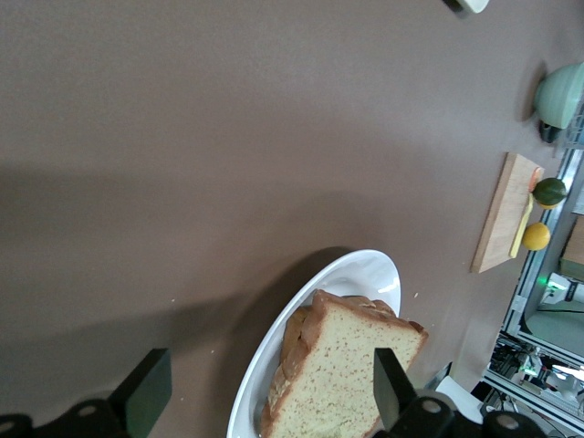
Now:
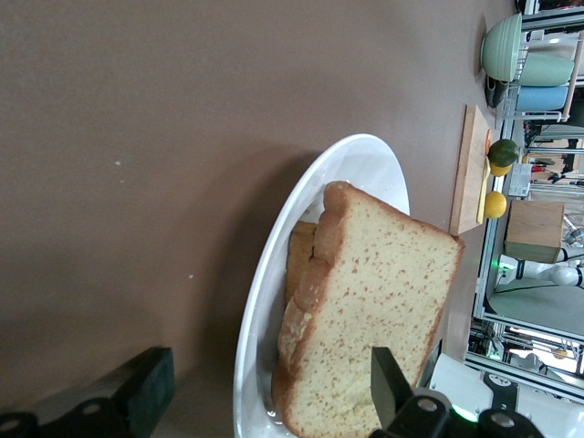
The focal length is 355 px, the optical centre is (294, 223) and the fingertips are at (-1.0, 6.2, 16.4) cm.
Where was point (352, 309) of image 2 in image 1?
[322, 380]
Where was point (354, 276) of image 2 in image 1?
[326, 359]
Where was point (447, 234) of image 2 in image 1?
[412, 327]
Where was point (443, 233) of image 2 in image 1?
[407, 327]
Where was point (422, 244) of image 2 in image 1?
[386, 336]
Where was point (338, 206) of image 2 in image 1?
[319, 312]
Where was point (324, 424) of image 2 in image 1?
out of view
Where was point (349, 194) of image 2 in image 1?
[327, 306]
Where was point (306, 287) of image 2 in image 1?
[290, 361]
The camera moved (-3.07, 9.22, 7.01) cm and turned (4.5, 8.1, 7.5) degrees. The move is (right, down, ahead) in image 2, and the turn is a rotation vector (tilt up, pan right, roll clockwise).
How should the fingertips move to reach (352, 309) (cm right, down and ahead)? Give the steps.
In image 1: (322, 380)
Lens distortion: small
Corrected for the turn = (322, 380) rotated by (-4.5, -8.1, -7.5) degrees = (295, 412)
Parallax in y = 412 - 309 = 103 px
Pixels from centre = 412 - 223 = 189 px
Depth = (focal length * move down - pixels from centre * move ahead) / parallax = (355 * 9.22 - 189 * 7.01) / 103 = (3273.1 - 1324.89) / 103 = 1948.21 / 103 = 18.9 cm
Right of the camera = (x - centre x) * depth / focal length = (352 - 294) * 18.9 / 355 = 3.1 cm
Down from the camera = (y - centre y) * depth / focal length = (309 - 223) * 18.9 / 355 = 4.6 cm
From the fingertips = (right, down, depth) - fingertips = (3.1, 4.6, 18.9) - (-1.0, 6.2, 16.4) = (4.1, -1.6, 2.5) cm
Would the fingertips close on that exact spot? no
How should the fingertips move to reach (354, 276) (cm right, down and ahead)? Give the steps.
In image 1: (326, 359)
Lens distortion: small
Corrected for the turn = (326, 359) rotated by (-4.5, -8.1, -7.5) degrees = (296, 389)
Parallax in y = 389 - 276 = 113 px
Pixels from centre = 389 - 223 = 166 px
Depth = (focal length * move down - pixels from centre * move ahead) / parallax = (355 * 9.22 - 166 * 7.01) / 113 = (3273.1 - 1163.66) / 113 = 2109.44 / 113 = 18.7 cm
Right of the camera = (x - centre x) * depth / focal length = (354 - 294) * 18.7 / 355 = 3.2 cm
Down from the camera = (y - centre y) * depth / focal length = (276 - 223) * 18.7 / 355 = 2.8 cm
From the fingertips = (right, down, depth) - fingertips = (3.2, 2.8, 18.7) - (-1.0, 6.2, 16.4) = (4.2, -3.4, 2.3) cm
Would the fingertips close on that exact spot? no
